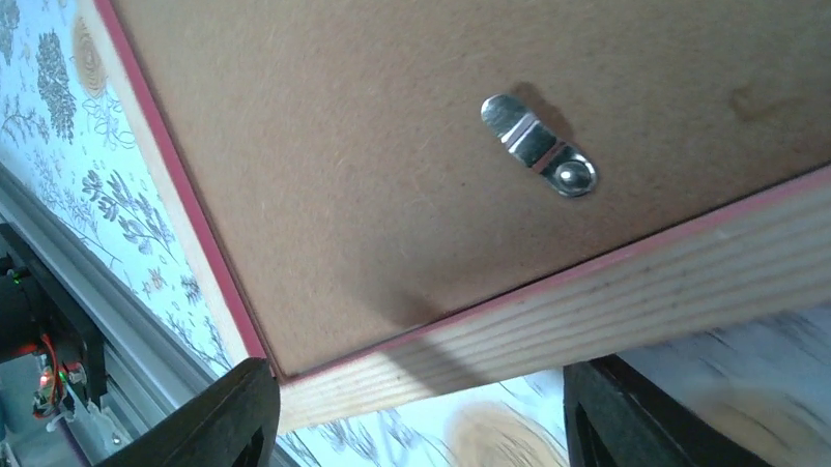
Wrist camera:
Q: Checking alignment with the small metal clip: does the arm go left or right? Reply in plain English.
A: Right for the small metal clip.
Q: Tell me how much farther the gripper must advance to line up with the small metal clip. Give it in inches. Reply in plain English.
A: Approximately 0.4 inches.
